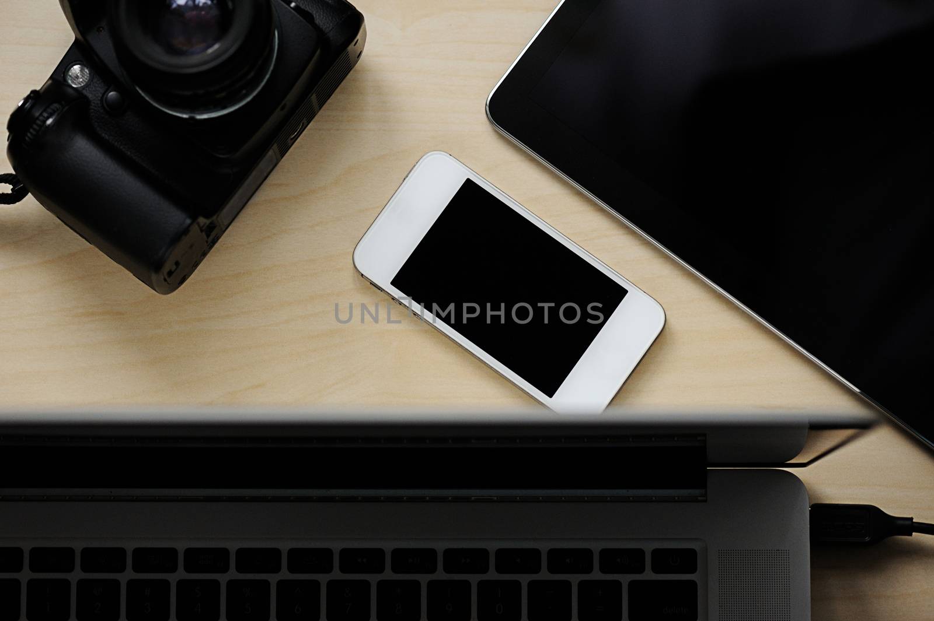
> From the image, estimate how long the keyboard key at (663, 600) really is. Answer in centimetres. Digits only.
2.4
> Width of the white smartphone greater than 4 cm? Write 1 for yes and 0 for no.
1
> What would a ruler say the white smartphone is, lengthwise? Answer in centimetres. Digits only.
11.6
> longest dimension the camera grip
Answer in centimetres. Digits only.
8.2
